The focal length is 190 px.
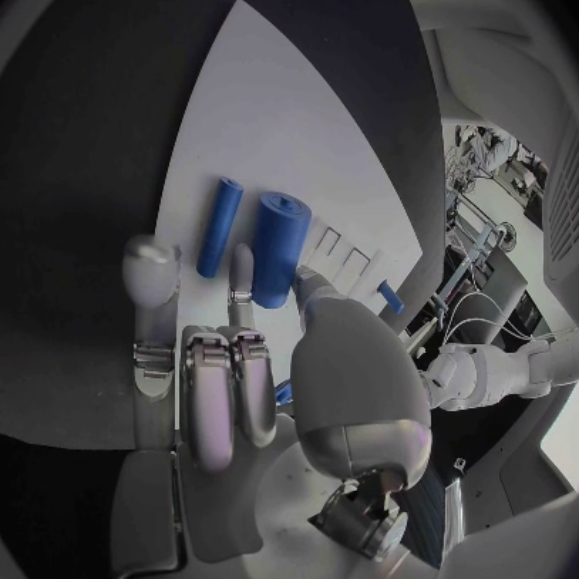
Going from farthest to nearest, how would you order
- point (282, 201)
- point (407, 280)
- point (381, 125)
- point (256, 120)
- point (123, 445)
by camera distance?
point (407, 280) > point (123, 445) > point (381, 125) > point (282, 201) > point (256, 120)

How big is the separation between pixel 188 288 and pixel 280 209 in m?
0.076

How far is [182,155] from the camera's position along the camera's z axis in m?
0.081

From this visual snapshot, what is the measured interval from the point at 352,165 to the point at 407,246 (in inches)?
7.52

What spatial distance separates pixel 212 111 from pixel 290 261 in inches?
3.16

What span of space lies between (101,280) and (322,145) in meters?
0.165

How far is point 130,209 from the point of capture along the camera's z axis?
0.082 metres

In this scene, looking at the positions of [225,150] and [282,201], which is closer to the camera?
[225,150]

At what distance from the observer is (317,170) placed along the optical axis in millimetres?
126

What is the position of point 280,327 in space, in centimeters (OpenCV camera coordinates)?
(-0.9, 3.3, 20.3)

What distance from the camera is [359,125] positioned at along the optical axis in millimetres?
126

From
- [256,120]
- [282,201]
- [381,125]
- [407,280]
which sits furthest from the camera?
[407,280]

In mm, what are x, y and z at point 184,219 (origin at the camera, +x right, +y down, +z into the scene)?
(-60, -33, 98)

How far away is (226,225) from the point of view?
100mm

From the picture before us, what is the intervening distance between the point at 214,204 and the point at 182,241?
0.029 meters

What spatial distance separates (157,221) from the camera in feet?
0.302

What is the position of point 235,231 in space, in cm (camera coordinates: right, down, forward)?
(-3.5, -3.1, 12.0)

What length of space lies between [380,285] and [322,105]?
224 mm

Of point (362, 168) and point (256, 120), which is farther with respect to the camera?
point (362, 168)

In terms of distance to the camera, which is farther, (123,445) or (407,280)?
(407,280)

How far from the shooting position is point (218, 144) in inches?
3.44

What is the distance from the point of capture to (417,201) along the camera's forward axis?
0.227 m

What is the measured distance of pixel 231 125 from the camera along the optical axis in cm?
8.5
